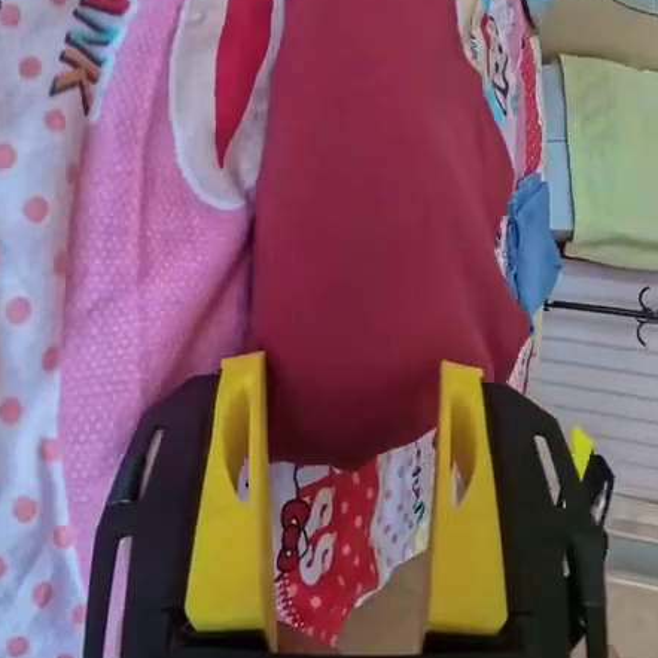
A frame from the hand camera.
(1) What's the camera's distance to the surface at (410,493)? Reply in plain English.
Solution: In camera coordinates, the surface at (410,493) has a depth of 33.0 cm.
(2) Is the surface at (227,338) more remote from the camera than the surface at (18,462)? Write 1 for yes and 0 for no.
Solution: 1
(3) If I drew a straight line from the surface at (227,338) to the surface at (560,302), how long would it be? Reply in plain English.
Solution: The real-world distance between the surface at (227,338) and the surface at (560,302) is approximately 195.3 cm.
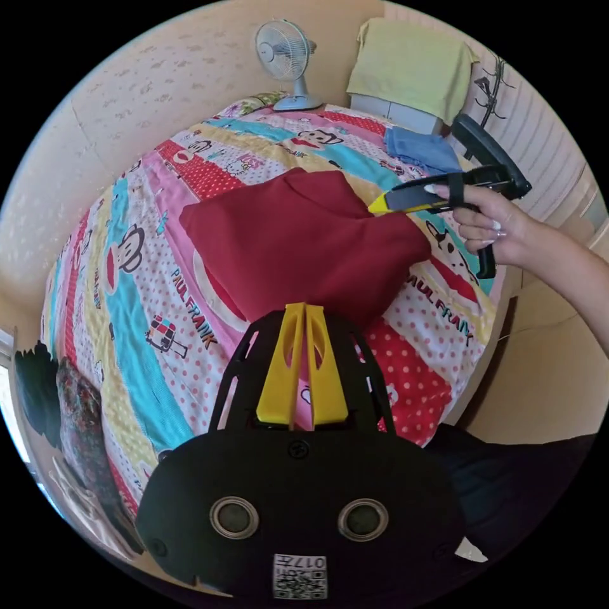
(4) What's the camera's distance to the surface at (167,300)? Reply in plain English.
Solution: In camera coordinates, the surface at (167,300) has a depth of 25.3 cm.
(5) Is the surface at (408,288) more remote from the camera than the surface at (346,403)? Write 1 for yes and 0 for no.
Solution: 1
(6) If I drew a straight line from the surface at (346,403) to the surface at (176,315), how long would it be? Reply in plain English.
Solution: The real-world distance between the surface at (346,403) and the surface at (176,315) is approximately 28.9 cm.
